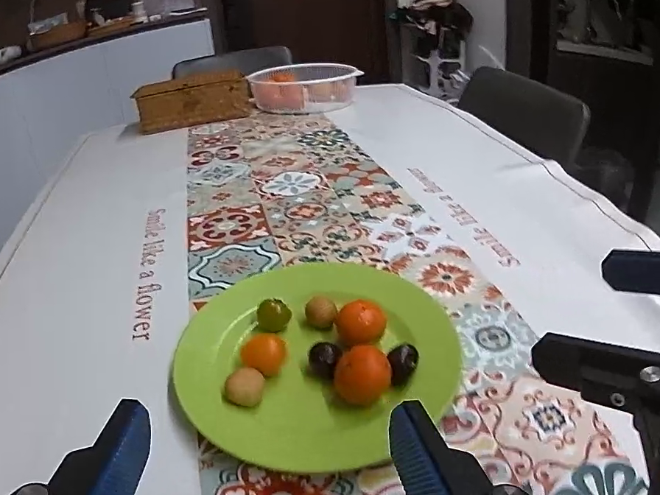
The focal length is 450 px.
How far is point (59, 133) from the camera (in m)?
1.762
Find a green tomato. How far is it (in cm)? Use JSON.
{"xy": [272, 314], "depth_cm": 36.9}
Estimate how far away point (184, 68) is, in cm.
117.6
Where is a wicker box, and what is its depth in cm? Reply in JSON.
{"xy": [199, 98], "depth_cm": 93.2}
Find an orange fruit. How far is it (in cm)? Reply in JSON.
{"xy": [362, 374], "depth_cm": 29.1}
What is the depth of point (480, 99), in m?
0.821
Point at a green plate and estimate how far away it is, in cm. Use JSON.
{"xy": [301, 430], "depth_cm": 29.3}
